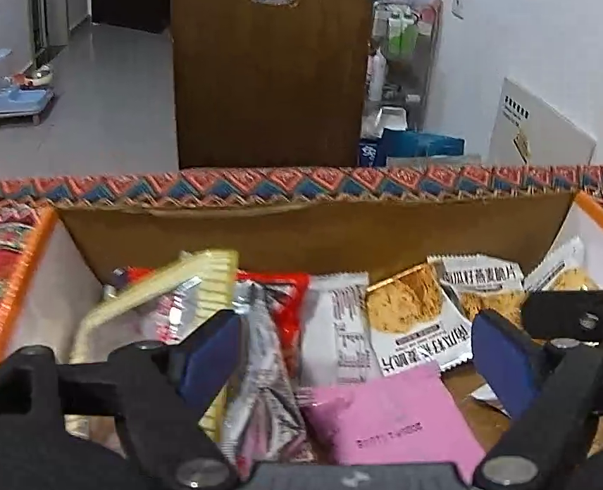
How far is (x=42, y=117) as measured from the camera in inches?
91.66

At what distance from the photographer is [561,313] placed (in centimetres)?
16.3

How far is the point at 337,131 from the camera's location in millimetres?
1024

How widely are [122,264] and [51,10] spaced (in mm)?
3721

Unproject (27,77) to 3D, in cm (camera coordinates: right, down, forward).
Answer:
(-147.0, -83.1, 241.0)

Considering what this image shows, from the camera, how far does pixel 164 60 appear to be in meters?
3.092

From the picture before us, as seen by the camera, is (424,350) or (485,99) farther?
(485,99)

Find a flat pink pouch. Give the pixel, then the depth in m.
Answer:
(387, 419), 0.225 m

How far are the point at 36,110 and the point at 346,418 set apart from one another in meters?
2.477

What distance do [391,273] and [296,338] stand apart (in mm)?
88

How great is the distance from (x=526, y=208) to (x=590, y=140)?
2.781 feet

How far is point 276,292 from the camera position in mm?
252

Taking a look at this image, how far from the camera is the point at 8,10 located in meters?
2.350

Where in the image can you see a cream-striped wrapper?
[165, 306]

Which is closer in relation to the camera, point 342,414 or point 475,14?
point 342,414

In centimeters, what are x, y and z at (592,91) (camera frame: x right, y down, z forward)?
(62.4, -32.3, 97.4)

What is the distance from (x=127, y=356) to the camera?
0.102 m

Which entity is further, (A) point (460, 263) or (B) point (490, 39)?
(B) point (490, 39)

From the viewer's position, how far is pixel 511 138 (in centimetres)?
129.7
